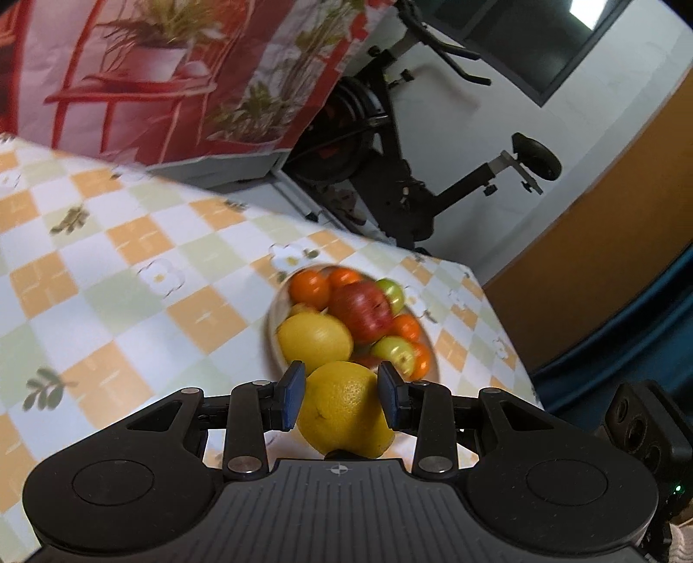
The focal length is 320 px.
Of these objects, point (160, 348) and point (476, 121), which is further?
point (476, 121)

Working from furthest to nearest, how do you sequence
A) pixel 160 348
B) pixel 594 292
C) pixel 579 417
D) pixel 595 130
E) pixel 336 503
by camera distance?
pixel 595 130
pixel 594 292
pixel 579 417
pixel 160 348
pixel 336 503

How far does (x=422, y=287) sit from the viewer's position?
0.497 metres

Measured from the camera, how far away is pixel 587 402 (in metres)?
0.608

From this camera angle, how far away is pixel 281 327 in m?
0.263

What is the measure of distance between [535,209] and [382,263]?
3.676ft

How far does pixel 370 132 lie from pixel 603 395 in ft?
3.848

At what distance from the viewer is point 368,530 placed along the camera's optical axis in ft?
0.142

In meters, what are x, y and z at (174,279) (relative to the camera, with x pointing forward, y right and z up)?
(0.272, -0.153, 0.013)

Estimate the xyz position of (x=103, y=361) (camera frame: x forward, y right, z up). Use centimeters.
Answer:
(19.2, -17.7, -5.1)

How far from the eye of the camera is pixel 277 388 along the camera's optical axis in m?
0.111

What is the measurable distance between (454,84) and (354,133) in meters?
0.534

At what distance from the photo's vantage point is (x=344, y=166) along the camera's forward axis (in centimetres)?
126.4

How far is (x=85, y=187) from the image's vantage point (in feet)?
0.872

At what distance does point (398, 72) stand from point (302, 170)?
59.8 centimetres

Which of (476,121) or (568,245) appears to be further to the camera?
(476,121)

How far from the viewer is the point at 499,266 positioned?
4.347 ft

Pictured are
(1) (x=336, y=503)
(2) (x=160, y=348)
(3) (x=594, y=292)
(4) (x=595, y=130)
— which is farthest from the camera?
(4) (x=595, y=130)

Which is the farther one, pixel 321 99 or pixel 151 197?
pixel 321 99

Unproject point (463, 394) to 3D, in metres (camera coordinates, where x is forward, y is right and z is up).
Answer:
(0.385, 0.159, -0.131)

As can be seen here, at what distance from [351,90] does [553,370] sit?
1235 millimetres

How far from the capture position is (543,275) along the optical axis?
77.0 cm

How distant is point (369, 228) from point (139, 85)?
1236 millimetres
